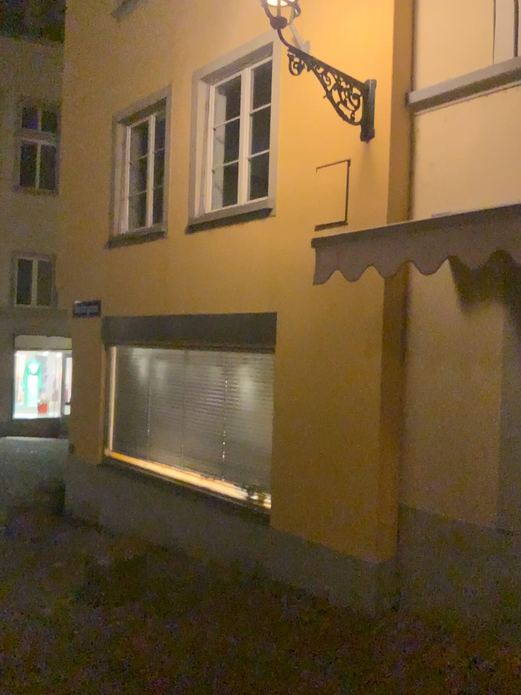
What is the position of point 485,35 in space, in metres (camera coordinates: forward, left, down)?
(4.01, -1.56, -2.09)

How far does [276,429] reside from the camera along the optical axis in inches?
195

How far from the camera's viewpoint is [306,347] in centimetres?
476

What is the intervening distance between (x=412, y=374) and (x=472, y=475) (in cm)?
80

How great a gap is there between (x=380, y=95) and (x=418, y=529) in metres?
3.23

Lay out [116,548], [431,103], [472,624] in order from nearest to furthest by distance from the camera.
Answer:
[472,624]
[431,103]
[116,548]

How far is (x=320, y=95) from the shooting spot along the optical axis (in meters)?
4.68

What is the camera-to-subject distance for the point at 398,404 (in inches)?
170

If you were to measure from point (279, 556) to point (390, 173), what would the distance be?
3.22 m

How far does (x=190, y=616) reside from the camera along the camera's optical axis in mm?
4246

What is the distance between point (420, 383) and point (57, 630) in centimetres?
309

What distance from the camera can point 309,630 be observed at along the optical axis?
4.02m

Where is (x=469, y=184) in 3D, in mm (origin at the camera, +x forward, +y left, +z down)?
(4027, -1451, -1072)

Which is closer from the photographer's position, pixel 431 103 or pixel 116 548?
pixel 431 103

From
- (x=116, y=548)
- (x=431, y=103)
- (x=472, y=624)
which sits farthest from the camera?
(x=116, y=548)

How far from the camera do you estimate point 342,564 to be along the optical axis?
4.47 m

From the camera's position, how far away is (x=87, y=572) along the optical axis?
4602mm

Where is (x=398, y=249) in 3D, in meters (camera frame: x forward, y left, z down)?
(2.56, -0.61, -0.40)

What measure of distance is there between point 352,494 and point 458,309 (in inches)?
61.6

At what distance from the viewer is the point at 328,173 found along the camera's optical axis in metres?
4.64

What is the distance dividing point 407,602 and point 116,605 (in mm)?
2171

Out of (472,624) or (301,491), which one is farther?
(301,491)

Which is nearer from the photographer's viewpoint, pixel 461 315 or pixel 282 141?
pixel 461 315
